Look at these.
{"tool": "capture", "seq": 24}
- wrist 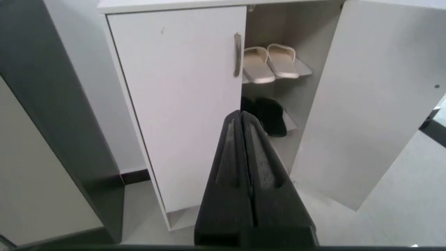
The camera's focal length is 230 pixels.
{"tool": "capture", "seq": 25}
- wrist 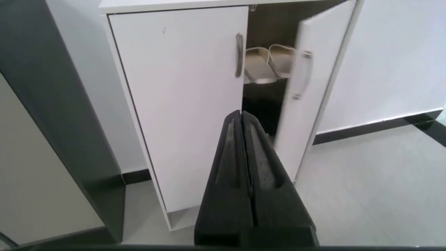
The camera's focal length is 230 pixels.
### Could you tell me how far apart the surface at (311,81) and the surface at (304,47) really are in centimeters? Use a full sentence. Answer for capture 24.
The surface at (304,47) lies at a distance from the surface at (311,81) of about 10.4 centimetres.

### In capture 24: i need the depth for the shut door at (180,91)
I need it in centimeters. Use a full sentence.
From the lens, the shut door at (180,91) is about 49.4 centimetres away.

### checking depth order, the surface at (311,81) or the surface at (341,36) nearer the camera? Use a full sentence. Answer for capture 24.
Looking at the surface at (311,81) and the surface at (341,36), what sits nearer the lens is the surface at (341,36).

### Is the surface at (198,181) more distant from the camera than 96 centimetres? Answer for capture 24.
No.

